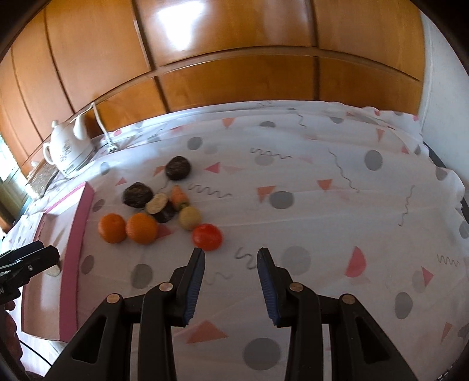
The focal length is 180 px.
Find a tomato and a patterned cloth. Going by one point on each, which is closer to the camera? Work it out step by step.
Tomato: at (207, 237), depth ≈ 17.6 cm
Patterned cloth: at (339, 188), depth ≈ 21.1 cm
Comparison: 17.6 < 21.1
Closer to the camera: tomato
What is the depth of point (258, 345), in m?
0.11
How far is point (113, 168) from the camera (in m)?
0.33
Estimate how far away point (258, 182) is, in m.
0.24
